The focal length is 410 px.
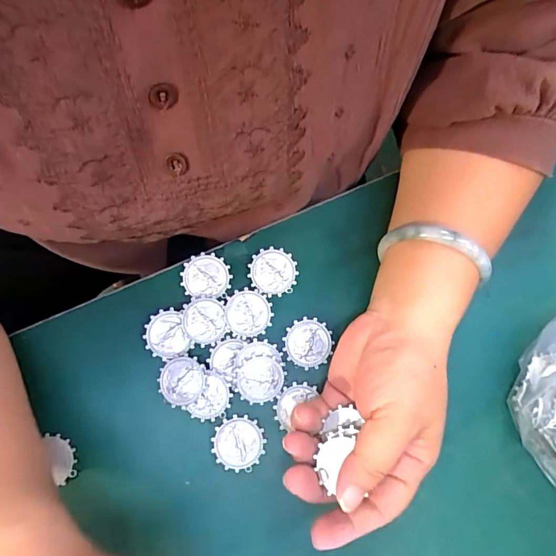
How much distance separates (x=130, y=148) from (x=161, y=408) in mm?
165

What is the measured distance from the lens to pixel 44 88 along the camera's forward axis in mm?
184

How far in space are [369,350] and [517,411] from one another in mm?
127

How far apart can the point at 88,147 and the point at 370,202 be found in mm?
191

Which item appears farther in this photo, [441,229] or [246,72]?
[441,229]

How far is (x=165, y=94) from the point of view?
8.08 inches

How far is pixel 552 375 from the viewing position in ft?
0.86

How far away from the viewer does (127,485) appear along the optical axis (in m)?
0.26

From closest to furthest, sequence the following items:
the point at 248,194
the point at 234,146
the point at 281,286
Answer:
the point at 234,146 → the point at 248,194 → the point at 281,286

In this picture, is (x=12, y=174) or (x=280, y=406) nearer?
(x=12, y=174)

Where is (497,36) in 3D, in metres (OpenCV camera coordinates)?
(0.121, -0.133, 0.227)

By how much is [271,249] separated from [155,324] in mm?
95

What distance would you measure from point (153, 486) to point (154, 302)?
0.12 metres

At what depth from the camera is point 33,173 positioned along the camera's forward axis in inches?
7.96

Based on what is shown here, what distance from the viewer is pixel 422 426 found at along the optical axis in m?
0.20

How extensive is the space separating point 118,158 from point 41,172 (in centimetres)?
3.7

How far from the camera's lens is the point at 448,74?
0.25m

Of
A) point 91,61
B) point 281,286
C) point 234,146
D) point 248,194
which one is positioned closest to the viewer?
point 91,61

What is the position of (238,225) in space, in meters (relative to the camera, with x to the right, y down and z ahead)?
(-0.031, -0.041, 0.322)

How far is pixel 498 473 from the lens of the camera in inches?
10.84

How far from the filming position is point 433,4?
0.20 metres

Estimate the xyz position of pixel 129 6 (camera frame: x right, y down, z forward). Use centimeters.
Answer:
(-6.5, -11.8, 17.9)

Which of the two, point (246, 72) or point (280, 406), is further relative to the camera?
point (280, 406)
